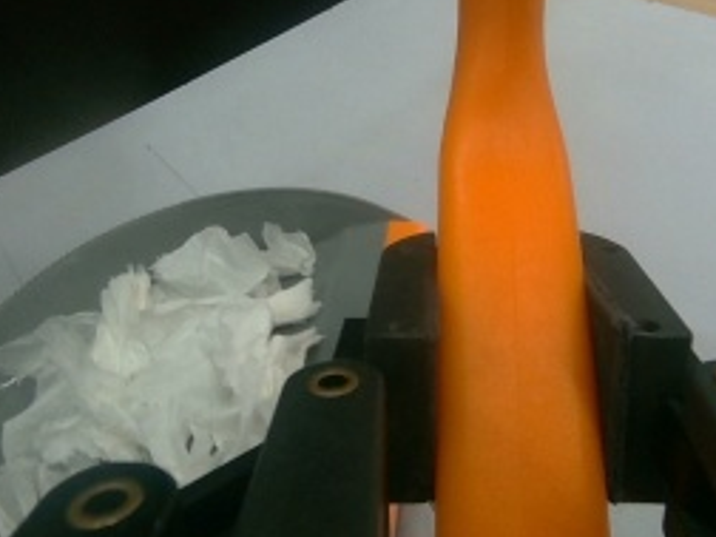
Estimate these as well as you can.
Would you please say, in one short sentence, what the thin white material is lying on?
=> The white material is lying on a grey, rounded, plate-like object.
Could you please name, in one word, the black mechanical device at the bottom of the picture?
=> Gripper
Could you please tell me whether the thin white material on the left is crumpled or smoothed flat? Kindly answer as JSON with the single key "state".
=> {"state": "crumpled"}
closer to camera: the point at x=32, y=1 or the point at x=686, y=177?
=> The point at x=686, y=177 is closest.
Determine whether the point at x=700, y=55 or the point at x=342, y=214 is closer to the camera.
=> The point at x=342, y=214 is in front.
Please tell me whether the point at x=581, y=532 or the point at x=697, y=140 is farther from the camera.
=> The point at x=697, y=140 is farther.
